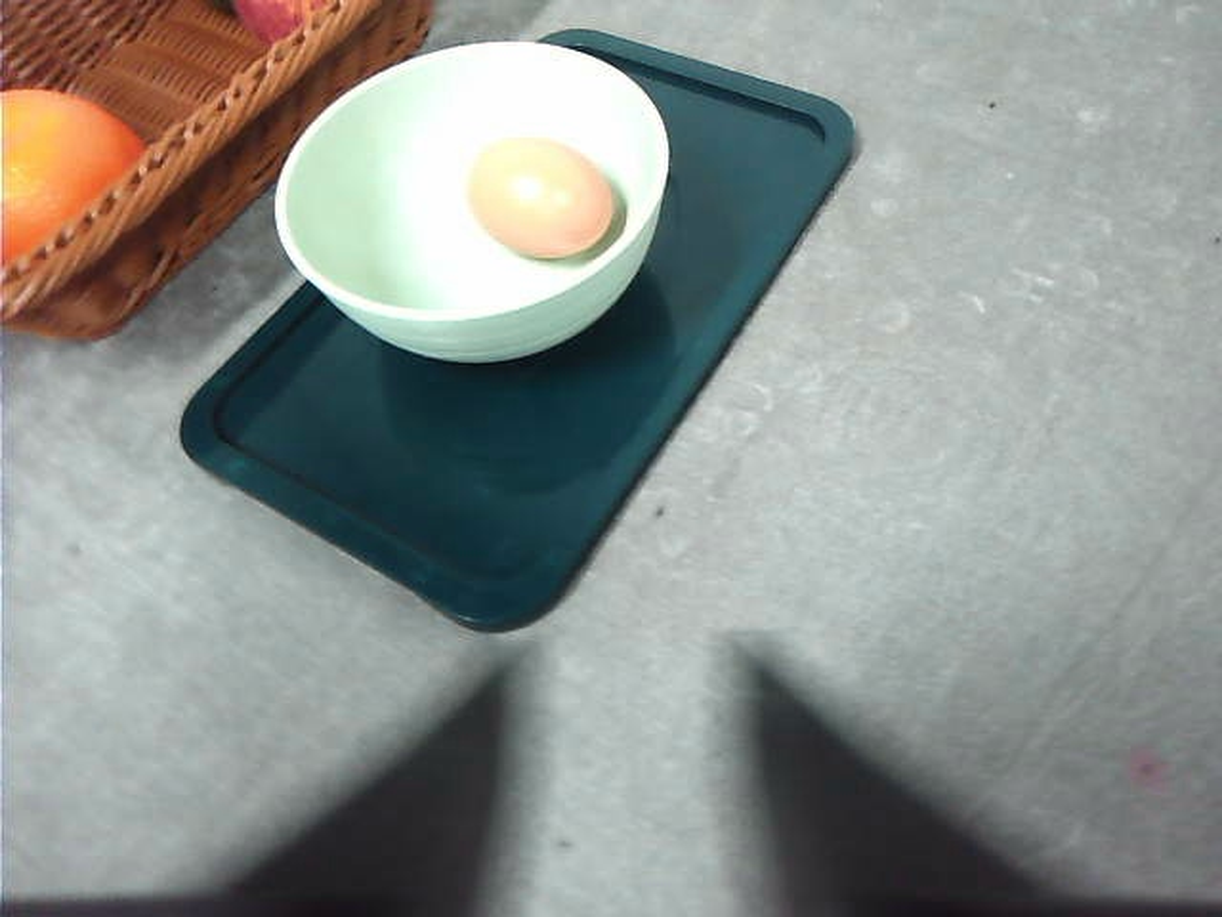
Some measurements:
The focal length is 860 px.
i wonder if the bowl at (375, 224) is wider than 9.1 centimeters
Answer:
Yes
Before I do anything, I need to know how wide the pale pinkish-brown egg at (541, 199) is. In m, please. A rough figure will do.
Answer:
0.06 meters
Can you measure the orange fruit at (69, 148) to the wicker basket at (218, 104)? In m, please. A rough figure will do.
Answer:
0.06 meters
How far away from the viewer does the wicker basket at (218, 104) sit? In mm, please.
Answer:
311 millimeters
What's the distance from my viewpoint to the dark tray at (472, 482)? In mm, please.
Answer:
300 millimeters
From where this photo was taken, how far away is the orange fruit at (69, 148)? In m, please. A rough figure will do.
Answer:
0.32 meters
